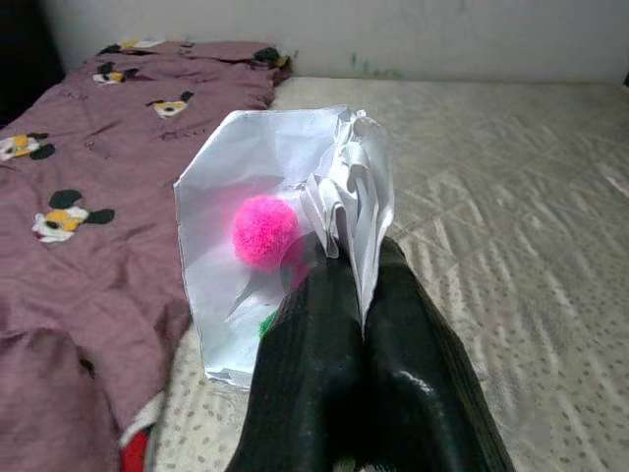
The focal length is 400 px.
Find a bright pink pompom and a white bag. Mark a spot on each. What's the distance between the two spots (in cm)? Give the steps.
Bright pink pompom: at (265, 230), depth ≈ 10.3 cm
White bag: at (319, 159), depth ≈ 10.9 cm
Difference in the image plane ≈ 2.4 cm
Depth difference = 10.9 - 10.3 = 0.6 cm
Straight-line distance = sqrt(difference in the image plane^2 + depth difference^2) = sqrt(2.4^2 + 0.6^2) = 2.5 cm
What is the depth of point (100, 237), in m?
0.63
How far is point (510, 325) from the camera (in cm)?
52.9
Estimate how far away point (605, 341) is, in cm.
51.1
